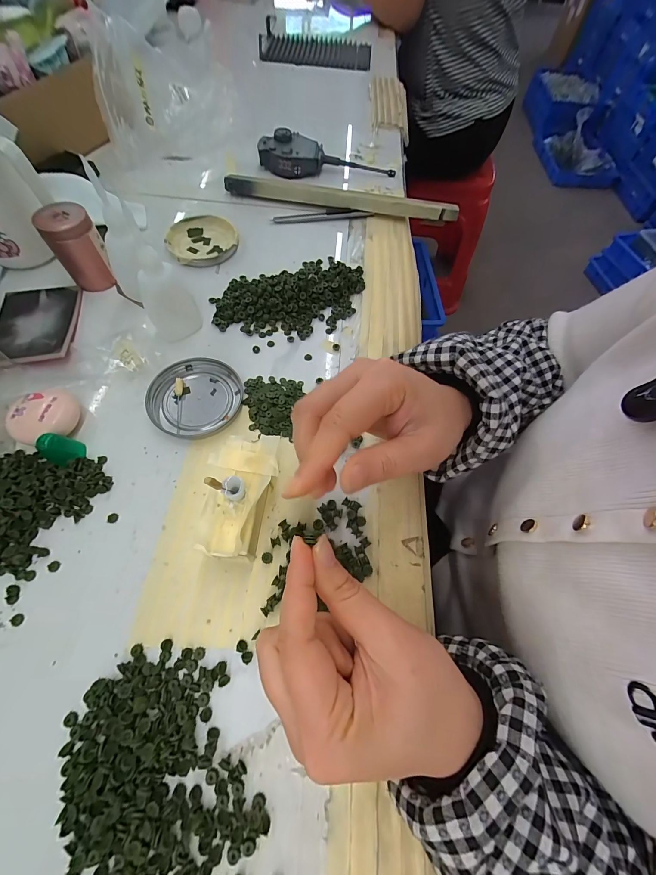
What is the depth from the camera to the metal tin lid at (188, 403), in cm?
29.0
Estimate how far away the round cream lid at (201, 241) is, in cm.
38.4
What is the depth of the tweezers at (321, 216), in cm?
41.9
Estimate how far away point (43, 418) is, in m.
0.251
